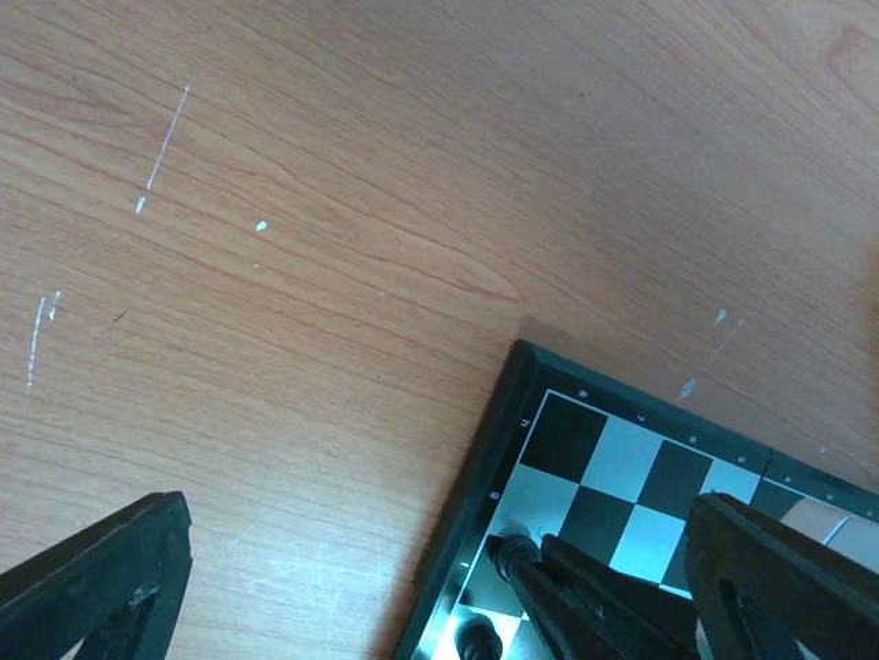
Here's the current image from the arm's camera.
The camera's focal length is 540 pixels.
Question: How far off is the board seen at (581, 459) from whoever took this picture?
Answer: 8.9 in.

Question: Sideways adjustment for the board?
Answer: 2.4 in to the right.

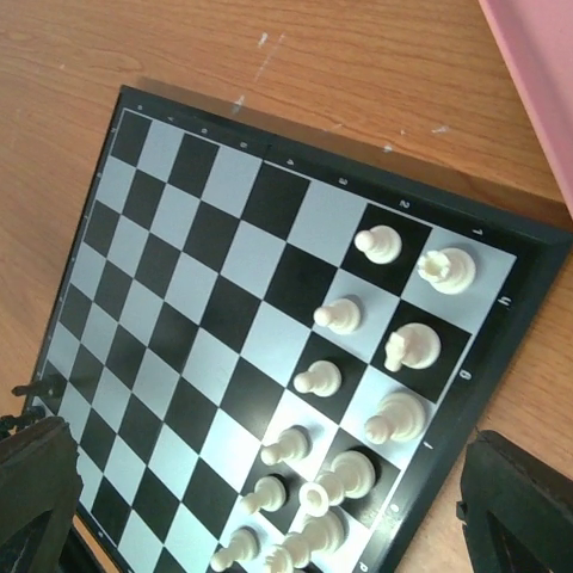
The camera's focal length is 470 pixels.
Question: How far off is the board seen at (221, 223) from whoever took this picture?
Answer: 10.0 in.

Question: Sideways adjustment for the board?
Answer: 1.2 in to the left.

